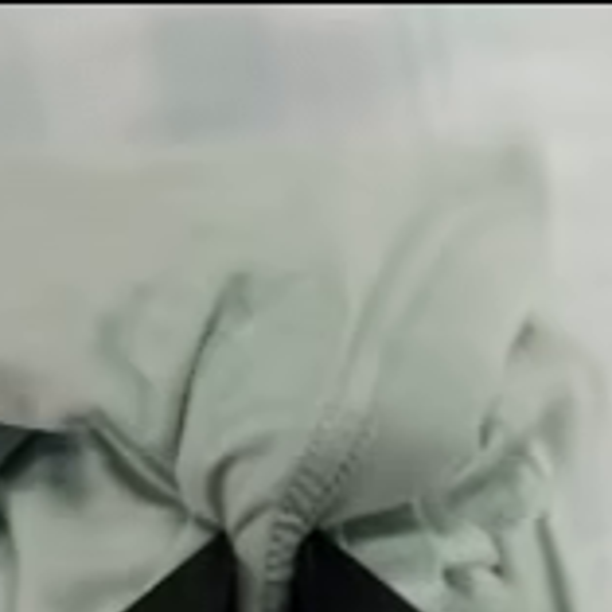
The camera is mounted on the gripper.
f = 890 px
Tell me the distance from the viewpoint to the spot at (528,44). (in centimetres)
Around 35.6 cm.

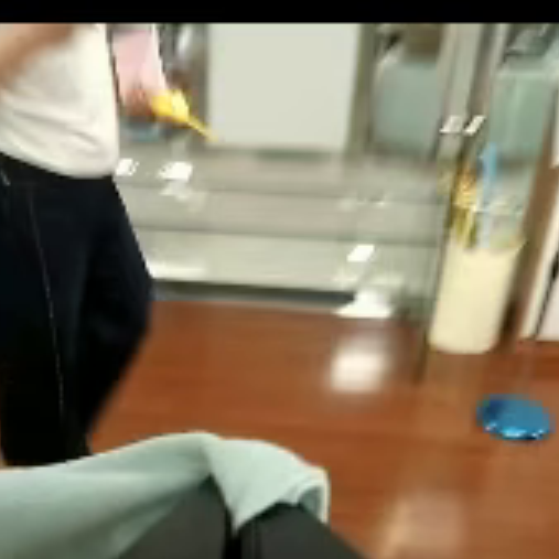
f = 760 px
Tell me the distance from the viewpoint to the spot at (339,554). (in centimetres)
Around 14.0 cm.

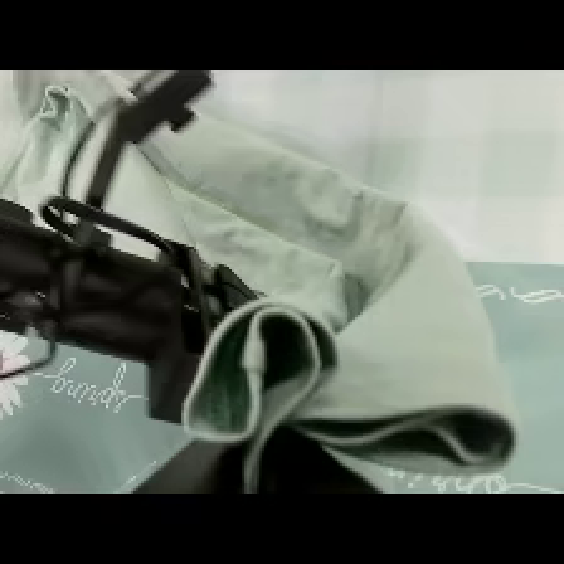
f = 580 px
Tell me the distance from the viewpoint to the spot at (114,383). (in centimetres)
Around 53.2 cm.

